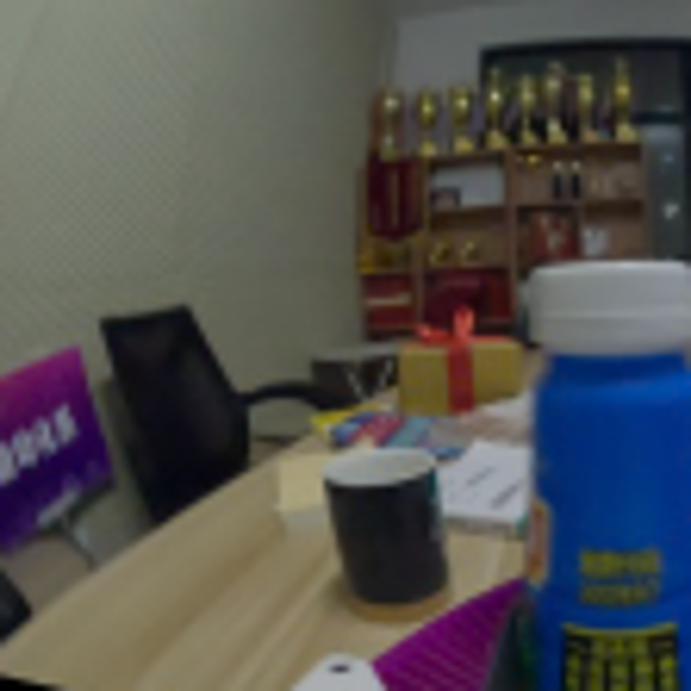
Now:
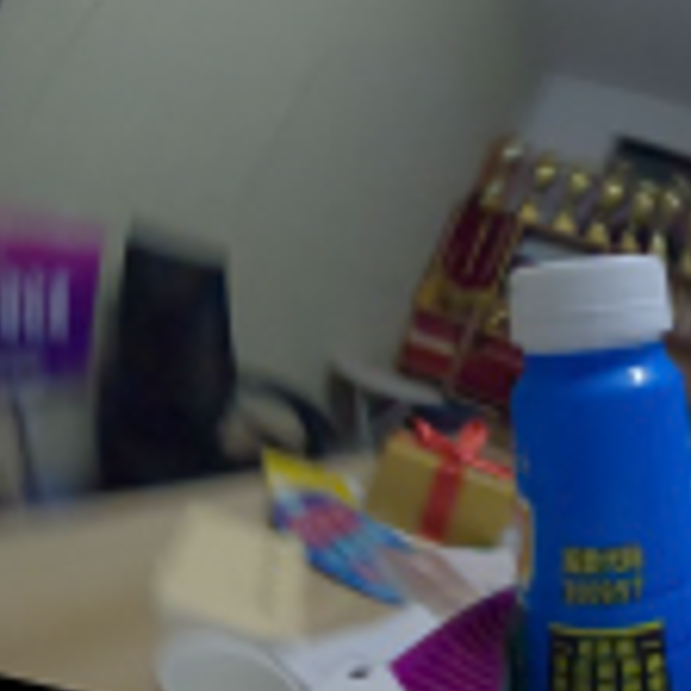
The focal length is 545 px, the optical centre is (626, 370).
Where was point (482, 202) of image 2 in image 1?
[382, 158]
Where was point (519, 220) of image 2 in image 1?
[422, 159]
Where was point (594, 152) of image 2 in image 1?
[466, 73]
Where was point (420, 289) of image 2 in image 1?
[359, 260]
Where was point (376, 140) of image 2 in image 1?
[268, 143]
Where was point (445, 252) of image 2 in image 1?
[365, 215]
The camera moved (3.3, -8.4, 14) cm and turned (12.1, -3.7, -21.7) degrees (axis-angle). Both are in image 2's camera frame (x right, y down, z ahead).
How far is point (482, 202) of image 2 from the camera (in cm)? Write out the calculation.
Same point in image 1: (382, 158)
Lens distortion: too large to triangulate
Depth ≈ 326.5 cm
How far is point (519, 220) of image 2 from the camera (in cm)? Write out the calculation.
Same point in image 1: (422, 159)
Lens distortion: too large to triangulate
Depth ≈ 324.8 cm
